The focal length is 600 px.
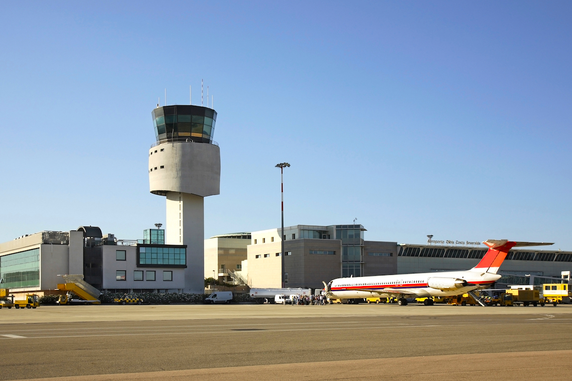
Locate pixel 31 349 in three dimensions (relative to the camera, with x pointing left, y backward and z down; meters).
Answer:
(7.24, -17.04, 4.52)

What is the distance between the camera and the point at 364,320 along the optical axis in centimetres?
3239

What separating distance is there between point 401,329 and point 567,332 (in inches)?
254

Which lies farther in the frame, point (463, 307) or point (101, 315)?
point (463, 307)

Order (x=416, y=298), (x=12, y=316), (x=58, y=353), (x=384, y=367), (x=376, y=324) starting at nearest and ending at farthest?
1. (x=384, y=367)
2. (x=58, y=353)
3. (x=376, y=324)
4. (x=12, y=316)
5. (x=416, y=298)

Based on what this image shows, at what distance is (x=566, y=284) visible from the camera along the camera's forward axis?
7140 cm

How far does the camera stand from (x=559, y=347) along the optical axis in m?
17.7

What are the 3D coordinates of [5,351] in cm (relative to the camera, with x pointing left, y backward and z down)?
(774, -1654, 444)

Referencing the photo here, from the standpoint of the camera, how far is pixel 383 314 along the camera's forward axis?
40.1 meters

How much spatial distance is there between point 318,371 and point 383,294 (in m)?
61.2

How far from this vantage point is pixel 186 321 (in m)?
32.4

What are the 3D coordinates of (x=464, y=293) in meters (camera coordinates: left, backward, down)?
(-17.81, -59.76, 10.25)

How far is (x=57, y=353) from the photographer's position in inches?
625

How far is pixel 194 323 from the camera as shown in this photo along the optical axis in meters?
30.5

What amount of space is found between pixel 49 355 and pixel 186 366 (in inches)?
169

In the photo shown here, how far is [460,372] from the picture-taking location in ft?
40.9

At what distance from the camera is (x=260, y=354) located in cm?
1580

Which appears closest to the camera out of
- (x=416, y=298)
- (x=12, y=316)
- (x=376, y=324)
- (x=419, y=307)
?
(x=376, y=324)

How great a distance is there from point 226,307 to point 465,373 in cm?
5403

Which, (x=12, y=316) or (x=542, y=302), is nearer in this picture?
(x=12, y=316)

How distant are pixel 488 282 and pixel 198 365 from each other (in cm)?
4772

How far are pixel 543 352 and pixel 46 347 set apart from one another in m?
14.1

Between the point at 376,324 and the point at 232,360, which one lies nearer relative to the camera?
the point at 232,360
